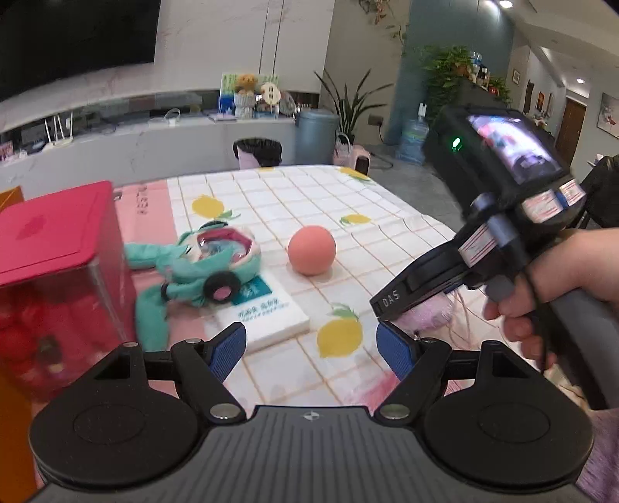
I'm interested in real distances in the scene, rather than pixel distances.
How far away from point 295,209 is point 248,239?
0.505ft

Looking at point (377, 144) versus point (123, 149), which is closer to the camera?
point (123, 149)

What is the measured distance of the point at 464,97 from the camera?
2.06 metres

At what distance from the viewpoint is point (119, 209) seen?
13.45 inches

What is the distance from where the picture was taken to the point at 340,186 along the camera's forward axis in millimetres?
494

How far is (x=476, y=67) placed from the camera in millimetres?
2090

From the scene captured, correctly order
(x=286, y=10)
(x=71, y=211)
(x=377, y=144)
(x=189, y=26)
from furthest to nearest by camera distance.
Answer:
1. (x=377, y=144)
2. (x=286, y=10)
3. (x=189, y=26)
4. (x=71, y=211)

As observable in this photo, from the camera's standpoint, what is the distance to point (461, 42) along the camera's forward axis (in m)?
1.96

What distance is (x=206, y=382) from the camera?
72 millimetres

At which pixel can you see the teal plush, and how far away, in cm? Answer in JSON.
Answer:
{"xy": [201, 267], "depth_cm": 22.2}

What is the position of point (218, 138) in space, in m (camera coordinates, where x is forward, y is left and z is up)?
(1.445, 0.507, 0.665)

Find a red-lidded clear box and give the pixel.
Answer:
(54,271)

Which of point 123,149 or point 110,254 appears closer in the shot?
point 110,254

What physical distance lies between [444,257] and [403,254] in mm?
197

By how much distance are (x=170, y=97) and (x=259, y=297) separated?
170.5 centimetres

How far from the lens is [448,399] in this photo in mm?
59

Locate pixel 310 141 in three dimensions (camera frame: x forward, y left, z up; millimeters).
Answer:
(1544, -4, 668)

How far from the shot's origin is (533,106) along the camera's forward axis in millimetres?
2994

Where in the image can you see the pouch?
(431, 312)

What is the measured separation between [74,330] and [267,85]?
1.83 m
